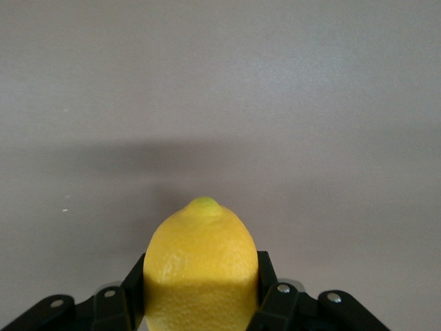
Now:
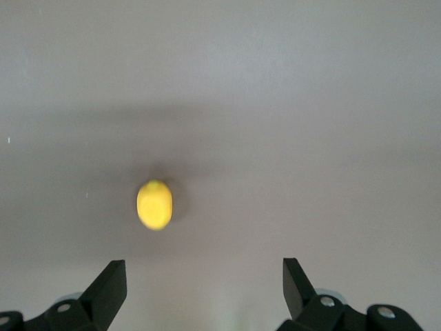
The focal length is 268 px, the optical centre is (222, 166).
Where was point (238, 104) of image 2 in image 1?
[365, 25]
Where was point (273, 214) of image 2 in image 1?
[421, 257]
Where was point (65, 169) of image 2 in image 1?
[15, 162]
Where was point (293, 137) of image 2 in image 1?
out of view
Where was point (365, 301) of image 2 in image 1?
out of view
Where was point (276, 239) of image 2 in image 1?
[425, 310]
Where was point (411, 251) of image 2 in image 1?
out of view
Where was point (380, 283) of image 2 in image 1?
out of view
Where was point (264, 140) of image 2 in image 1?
[414, 103]
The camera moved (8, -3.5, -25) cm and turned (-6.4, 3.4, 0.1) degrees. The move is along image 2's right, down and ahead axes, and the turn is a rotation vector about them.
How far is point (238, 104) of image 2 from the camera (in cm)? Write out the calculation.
Same point in image 1: (365, 25)
Lens distortion: small
With the camera's turn undone = (365, 25) rotated by (6.4, -3.4, -0.1) degrees = (354, -11)
Disparity in x = 354 − 238 = 116 px
Pixels from centre = 354 − 222 = 132 px
Depth = (focal length × move right − pixels from centre × move ahead) / disparity = (268 × 8 − 132 × (-25)) / 116 = (2144 − (-3300)) / 116 = 5444 / 116 = 46.9 cm
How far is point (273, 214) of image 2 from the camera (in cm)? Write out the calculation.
Same point in image 1: (421, 257)
Lens distortion: small
With the camera's turn undone = (421, 257) rotated by (6.4, -3.4, -0.1) degrees = (392, 221)
Disparity in x = 392 − 273 = 119 px
Pixels from centre = 392 − 222 = 170 px
Depth = (focal length × move right − pixels from centre × move ahead) / disparity = (268 × 8 − 170 × (-25)) / 119 = (2144 − (-4250)) / 119 = 6394 / 119 = 53.7 cm
